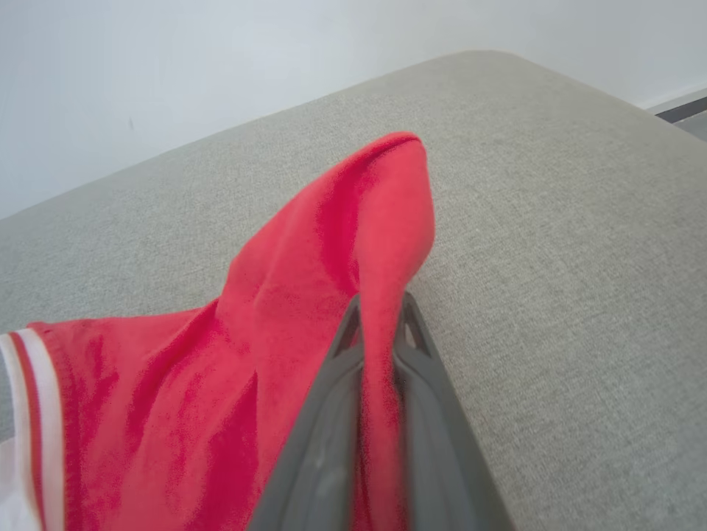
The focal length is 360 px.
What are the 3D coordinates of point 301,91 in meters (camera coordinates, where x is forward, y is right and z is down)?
(0.558, -0.073, -0.253)

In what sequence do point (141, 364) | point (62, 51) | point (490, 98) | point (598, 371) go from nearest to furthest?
1. point (598, 371)
2. point (141, 364)
3. point (490, 98)
4. point (62, 51)

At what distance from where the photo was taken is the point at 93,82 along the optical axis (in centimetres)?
50.9

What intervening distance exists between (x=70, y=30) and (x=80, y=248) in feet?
1.16

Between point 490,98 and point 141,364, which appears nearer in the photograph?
point 141,364

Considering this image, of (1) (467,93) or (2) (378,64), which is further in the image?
(2) (378,64)

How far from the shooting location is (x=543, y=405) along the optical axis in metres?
0.13

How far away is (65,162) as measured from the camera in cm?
55.6

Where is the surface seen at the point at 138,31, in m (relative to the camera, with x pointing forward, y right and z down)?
(0.486, -0.261, -0.286)

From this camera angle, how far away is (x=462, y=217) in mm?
208

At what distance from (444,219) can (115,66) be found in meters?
0.51

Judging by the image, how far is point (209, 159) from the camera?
1.128ft

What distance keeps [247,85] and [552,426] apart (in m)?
0.56

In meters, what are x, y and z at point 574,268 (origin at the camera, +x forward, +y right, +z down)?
(0.168, 0.109, 0.001)

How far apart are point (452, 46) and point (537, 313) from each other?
0.54m

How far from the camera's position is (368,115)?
0.33m

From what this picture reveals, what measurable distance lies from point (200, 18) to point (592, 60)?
0.61m

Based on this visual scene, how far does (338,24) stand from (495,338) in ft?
1.69

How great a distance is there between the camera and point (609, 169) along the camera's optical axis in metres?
0.21

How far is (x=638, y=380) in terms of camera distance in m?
0.13

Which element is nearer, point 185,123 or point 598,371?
point 598,371

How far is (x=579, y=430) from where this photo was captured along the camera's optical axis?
124 mm

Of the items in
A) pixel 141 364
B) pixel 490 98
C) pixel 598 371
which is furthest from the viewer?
pixel 490 98
